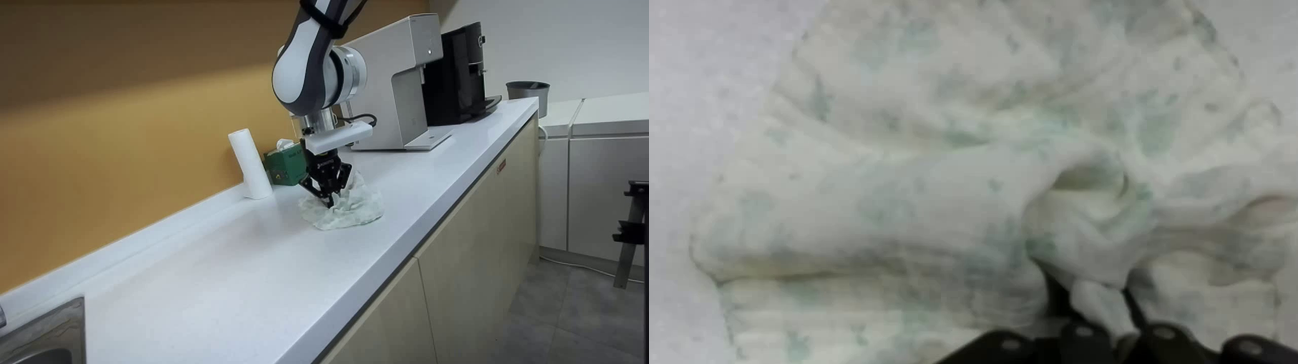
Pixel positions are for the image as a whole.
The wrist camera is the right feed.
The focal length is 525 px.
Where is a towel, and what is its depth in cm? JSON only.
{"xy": [882, 202], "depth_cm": 14.2}
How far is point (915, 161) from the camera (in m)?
0.144
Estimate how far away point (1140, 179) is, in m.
0.145
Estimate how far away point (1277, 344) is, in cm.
12.2
